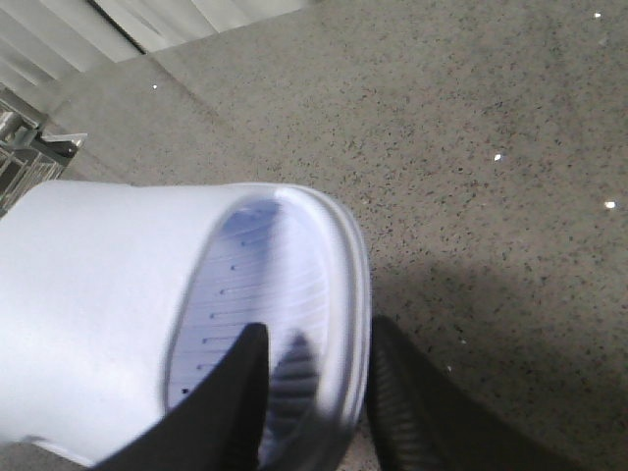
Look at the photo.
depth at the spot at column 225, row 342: 145 millimetres
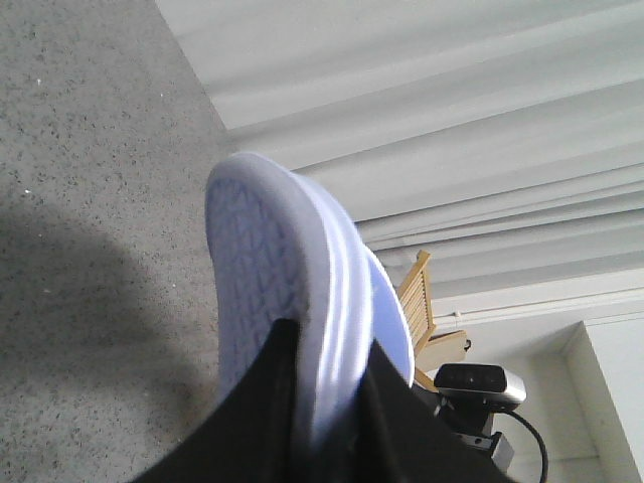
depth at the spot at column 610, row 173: 894 millimetres
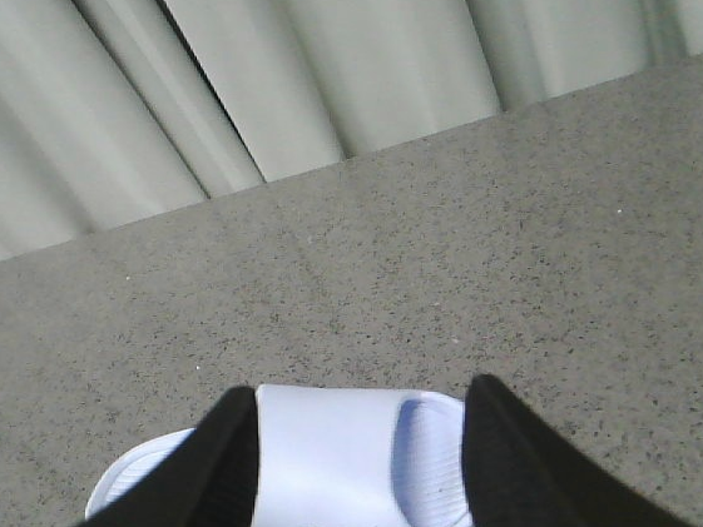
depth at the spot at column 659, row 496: 267 millimetres
